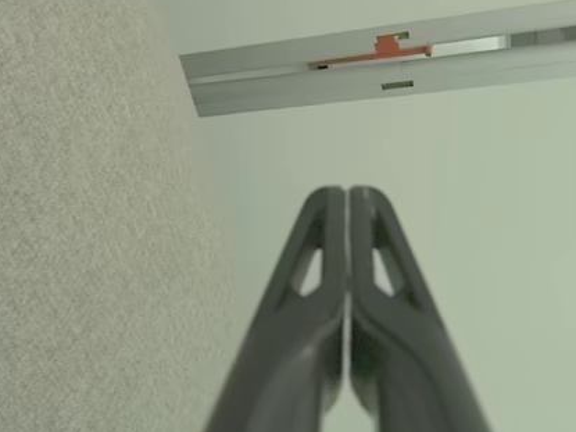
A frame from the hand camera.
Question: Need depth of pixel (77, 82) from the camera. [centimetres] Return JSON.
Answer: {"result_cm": 29.3}

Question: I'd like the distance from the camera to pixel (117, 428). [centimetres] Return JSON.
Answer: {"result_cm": 30.5}

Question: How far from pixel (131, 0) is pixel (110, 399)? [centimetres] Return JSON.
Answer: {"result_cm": 20.3}

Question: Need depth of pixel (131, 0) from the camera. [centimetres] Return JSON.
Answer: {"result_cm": 36.1}

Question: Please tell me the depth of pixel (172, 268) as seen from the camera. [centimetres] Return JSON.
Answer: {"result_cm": 37.7}

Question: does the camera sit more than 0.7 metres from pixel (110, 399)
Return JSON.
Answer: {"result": false}

